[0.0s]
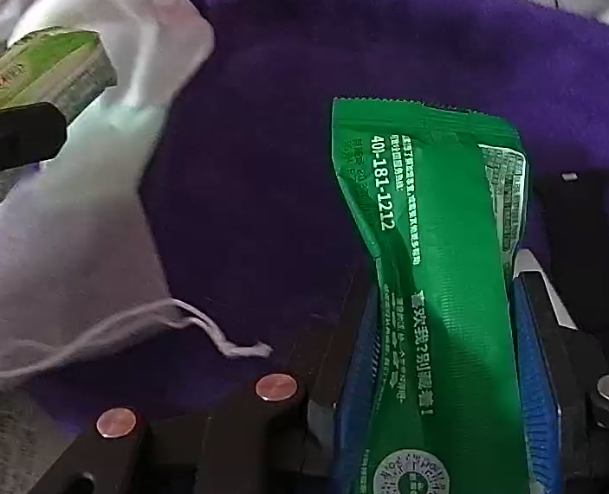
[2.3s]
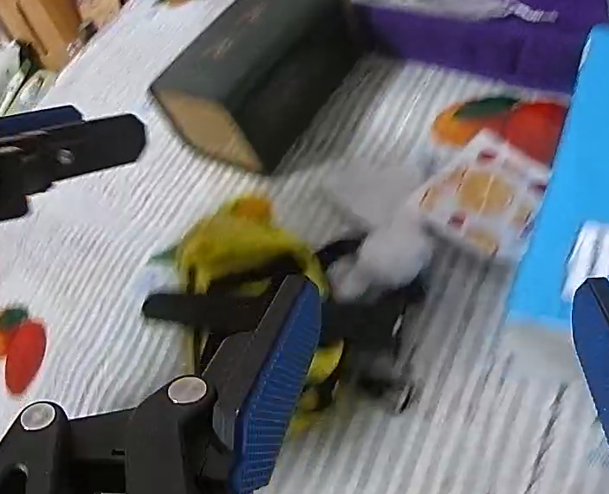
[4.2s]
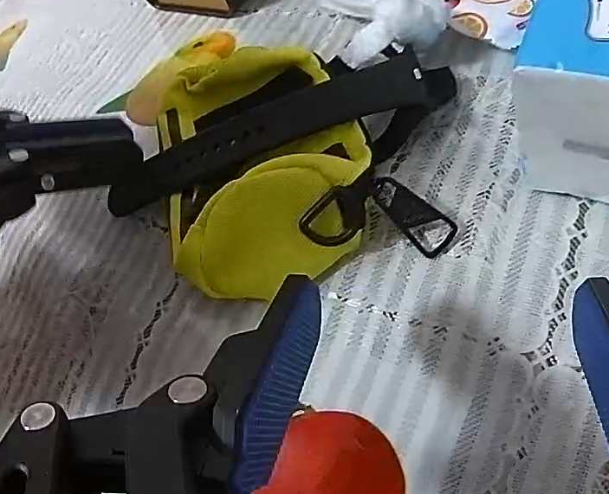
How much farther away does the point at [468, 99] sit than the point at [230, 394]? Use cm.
My estimate is 9.3 centimetres.

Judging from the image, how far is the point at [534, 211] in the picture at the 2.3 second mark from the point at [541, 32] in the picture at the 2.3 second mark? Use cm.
It comes to 10.1 centimetres.

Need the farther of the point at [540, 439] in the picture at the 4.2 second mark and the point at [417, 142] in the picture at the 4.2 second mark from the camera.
The point at [417, 142] in the picture at the 4.2 second mark is the more distant one.

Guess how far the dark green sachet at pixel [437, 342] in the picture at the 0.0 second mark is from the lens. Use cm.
Around 10.2 centimetres.

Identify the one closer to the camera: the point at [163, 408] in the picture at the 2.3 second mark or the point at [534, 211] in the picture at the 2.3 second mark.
The point at [163, 408] in the picture at the 2.3 second mark is closer.

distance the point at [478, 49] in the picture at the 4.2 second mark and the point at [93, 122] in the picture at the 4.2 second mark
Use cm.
Estimated: 15.6 centimetres.

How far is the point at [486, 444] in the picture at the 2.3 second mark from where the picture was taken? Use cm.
Depth: 18.9 centimetres.

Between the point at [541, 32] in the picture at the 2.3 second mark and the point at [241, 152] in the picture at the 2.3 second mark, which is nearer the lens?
The point at [541, 32] in the picture at the 2.3 second mark, it seems.

